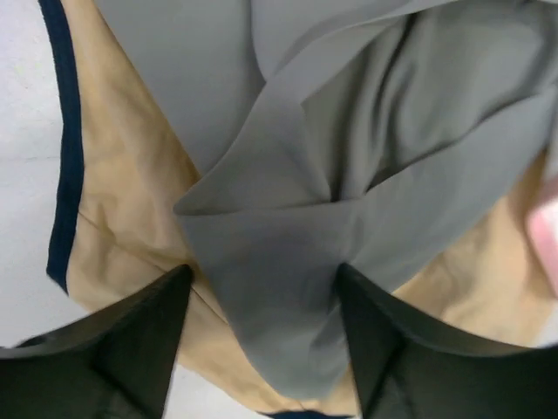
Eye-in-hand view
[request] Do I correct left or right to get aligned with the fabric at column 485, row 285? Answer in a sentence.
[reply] Relative to the gripper, the fabric at column 485, row 285 is on the right.
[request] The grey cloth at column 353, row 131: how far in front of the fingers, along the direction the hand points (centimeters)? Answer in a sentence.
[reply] The gripper's remaining advance to be level with the grey cloth at column 353, row 131 is 2.0 cm.
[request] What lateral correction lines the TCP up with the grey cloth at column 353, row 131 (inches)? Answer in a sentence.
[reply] Relative to the jaws, the side-to-side position of the grey cloth at column 353, row 131 is 1.3 in right.
